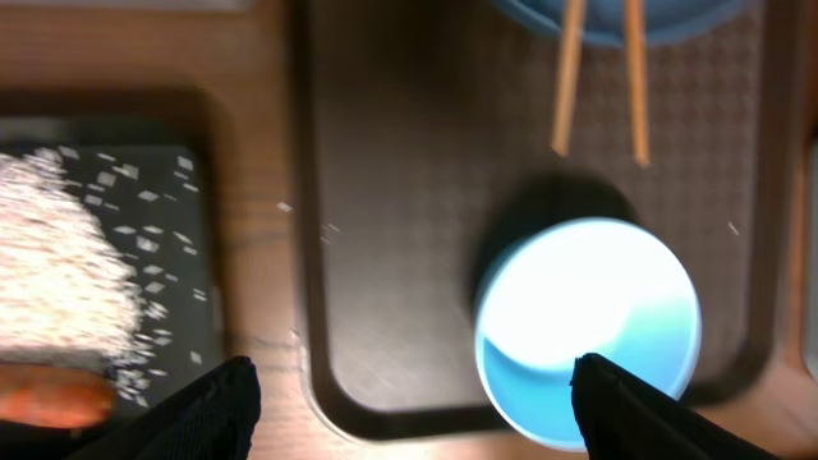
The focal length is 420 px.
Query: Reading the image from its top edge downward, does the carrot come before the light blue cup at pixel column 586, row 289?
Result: no
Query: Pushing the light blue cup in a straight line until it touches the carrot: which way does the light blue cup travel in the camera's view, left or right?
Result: left
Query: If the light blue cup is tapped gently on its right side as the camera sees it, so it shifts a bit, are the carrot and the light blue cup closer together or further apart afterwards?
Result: closer together
